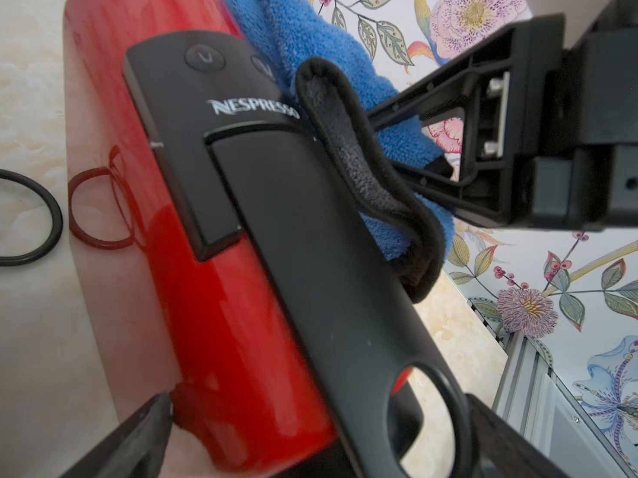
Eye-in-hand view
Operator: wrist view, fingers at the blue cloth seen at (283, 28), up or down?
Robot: up
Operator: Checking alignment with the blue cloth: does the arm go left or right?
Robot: left
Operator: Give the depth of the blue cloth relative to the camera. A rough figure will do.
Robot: ~12 centimetres
